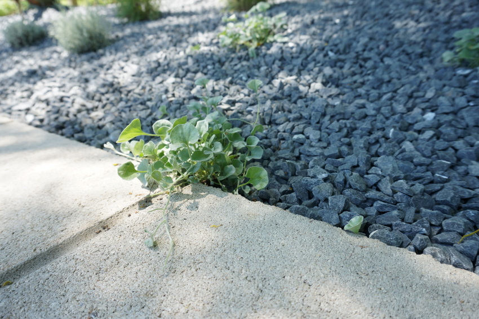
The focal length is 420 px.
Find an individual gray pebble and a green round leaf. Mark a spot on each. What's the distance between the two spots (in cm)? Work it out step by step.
Individual gray pebble: at (387, 237), depth ≈ 39.7 cm
Green round leaf: at (183, 134), depth ≈ 42.2 cm
Offset across the image ≈ 22.0 cm
Depth offset = 42.2 - 39.7 = 2.5 cm
Total distance = √(offset across the image² + depth offset²) = √(22.0² + 2.5²) = 22.1 cm
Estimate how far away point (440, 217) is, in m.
0.415
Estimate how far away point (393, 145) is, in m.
0.530
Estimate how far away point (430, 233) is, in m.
0.406
